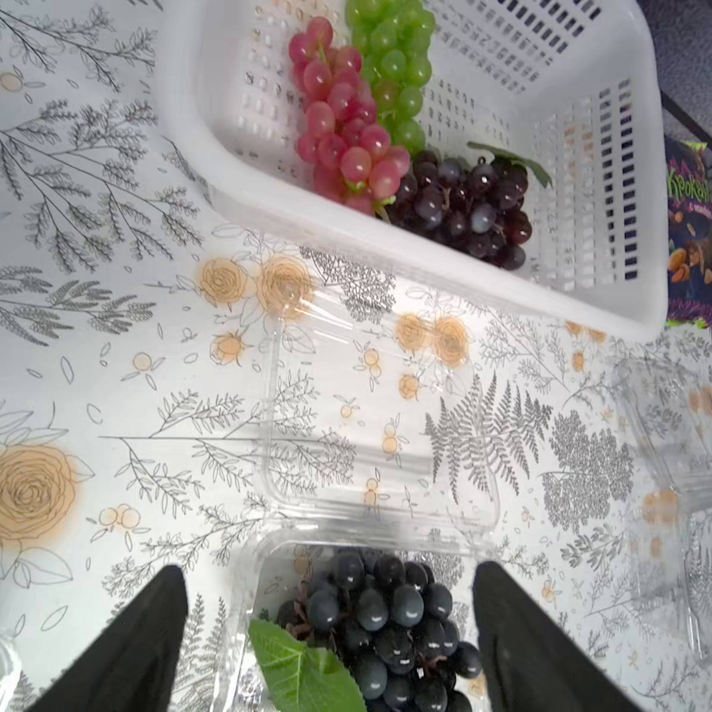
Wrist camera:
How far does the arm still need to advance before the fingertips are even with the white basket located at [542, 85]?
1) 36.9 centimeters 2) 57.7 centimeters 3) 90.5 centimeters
1
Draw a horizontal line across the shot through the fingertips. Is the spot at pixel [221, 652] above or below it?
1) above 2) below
2
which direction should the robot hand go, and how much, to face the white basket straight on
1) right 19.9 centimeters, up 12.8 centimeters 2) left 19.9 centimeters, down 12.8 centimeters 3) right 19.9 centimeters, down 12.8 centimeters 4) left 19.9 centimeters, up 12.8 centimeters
1
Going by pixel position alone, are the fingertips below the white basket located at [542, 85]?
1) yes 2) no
1
